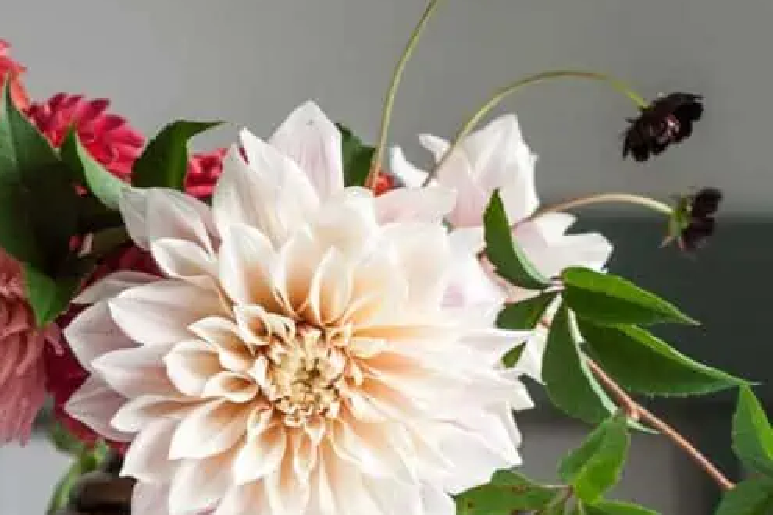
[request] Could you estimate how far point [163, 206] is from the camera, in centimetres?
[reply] 108.7 cm
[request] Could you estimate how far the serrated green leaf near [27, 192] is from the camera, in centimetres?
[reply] 111.7 cm
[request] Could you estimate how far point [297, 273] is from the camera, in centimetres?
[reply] 106.6 cm
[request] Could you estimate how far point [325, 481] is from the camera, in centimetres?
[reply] 105.8 cm
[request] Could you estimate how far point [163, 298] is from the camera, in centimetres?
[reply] 106.8 cm
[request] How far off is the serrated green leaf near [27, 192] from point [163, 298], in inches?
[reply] 3.2 in
